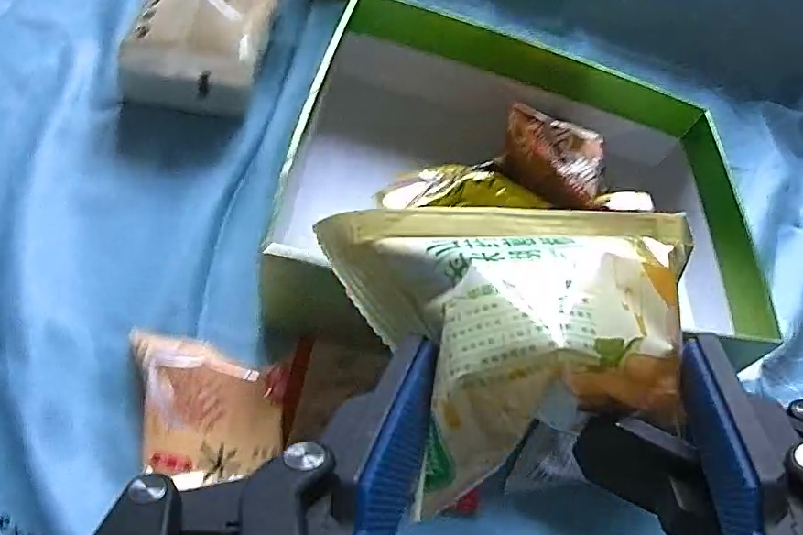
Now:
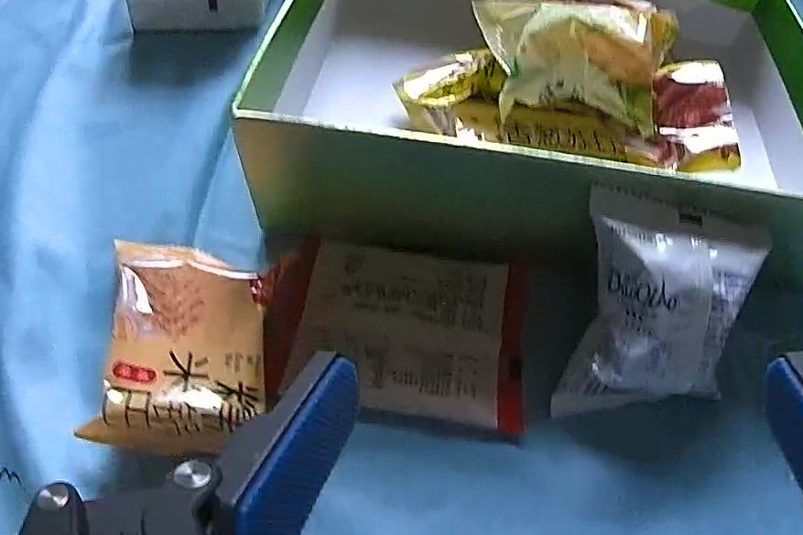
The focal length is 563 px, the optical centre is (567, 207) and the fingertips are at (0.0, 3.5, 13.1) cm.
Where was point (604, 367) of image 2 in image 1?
[552, 462]
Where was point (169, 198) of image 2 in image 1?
[171, 287]
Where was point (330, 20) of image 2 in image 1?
[315, 121]
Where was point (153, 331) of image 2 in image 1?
[183, 424]
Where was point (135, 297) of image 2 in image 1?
[162, 393]
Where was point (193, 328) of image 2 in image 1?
[219, 423]
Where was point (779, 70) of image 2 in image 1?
[699, 193]
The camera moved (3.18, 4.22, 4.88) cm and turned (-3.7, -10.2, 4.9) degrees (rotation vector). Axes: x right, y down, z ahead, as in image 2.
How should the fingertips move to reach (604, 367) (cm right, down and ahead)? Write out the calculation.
Match in image 1: (552, 462)
Lens distortion: large, but it has little effect on this depth
Without the rotation = (552, 462) rotated by (3.7, 10.2, -4.9) degrees = (672, 419)
Disparity in x = 672 - 604 = 68 px
Pixels from centre = 672 - 567 = 105 px
Depth = (focal length × move right - pixels from centre × move ahead) / disparity = (563 × 3.18 - 105 × 4.88) / 68 = (1790.34 - 512.4) / 68 = 1277.94 / 68 = 18.8 cm
Right of the camera ≈ 1.3 cm
Down from the camera ≈ 5.5 cm
From the fingertips = (right, down, depth) - fingertips = (1.3, 5.5, 18.8) - (0.0, 3.5, 13.1) = (1.3, 2.0, 5.7) cm
If I closed now, would that point be between the fingertips? no
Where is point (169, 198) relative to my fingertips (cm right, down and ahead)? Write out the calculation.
Match in image 1: (171, 287)
Lens distortion: large, but it has little effect on this depth
Without the rotation = (171, 287) rotated by (3.7, 10.2, -4.9) degrees = (313, 270)
Disparity in x = 313 - 169 = 144 px
Pixels from centre = 313 - 567 = -254 px
Depth = (focal length × move right - pixels from centre × move ahead) / disparity = (563 × 3.18 - (-254) × 4.88) / 144 = (1790.34 - (-1239.52)) / 144 = 3029.86 / 144 = 21.0 cm
Right of the camera ≈ -18.2 cm
Down from the camera ≈ -0.4 cm
From the fingertips = (right, down, depth) - fingertips = (-18.2, -0.4, 21.0) - (0.0, 3.5, 13.1) = (-18.2, -3.9, 7.9) cm
If I closed now, would that point be between the fingertips? no
